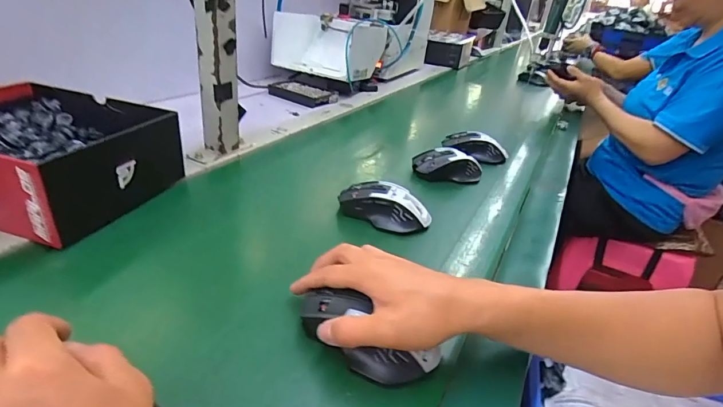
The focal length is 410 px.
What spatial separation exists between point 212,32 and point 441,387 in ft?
1.622

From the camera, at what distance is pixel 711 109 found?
842 mm

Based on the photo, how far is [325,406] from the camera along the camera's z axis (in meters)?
0.289

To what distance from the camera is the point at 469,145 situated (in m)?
0.726

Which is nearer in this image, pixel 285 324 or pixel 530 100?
pixel 285 324

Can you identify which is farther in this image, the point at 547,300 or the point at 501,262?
the point at 501,262

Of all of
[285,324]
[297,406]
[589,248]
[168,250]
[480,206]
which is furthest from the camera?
[589,248]

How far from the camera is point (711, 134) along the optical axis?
0.867 metres

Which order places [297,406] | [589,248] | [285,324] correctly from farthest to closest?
[589,248]
[285,324]
[297,406]

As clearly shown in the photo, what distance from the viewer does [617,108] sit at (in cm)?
105.3

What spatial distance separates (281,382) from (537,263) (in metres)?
0.307

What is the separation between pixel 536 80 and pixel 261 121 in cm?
107.6

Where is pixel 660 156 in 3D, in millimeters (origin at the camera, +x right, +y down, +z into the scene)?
(680, -107, 936)

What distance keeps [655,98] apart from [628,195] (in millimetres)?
239

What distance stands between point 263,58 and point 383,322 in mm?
862

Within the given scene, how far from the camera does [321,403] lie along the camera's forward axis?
0.956 ft

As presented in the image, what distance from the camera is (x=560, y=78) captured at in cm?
108.0

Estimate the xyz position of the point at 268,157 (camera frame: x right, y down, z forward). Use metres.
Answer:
(-0.150, -0.075, 0.667)

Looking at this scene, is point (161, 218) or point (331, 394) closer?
point (331, 394)

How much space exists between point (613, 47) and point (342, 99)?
6.384 ft

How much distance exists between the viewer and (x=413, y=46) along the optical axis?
1343 mm

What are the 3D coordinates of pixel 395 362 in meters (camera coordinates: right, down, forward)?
(0.026, 0.119, 0.308)

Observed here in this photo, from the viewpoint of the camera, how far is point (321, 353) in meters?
0.325
